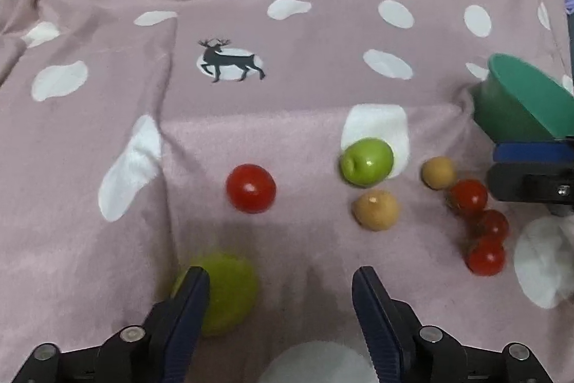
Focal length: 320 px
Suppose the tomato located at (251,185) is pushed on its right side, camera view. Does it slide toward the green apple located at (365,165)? No.
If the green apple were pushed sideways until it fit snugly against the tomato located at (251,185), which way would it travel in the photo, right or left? Left.
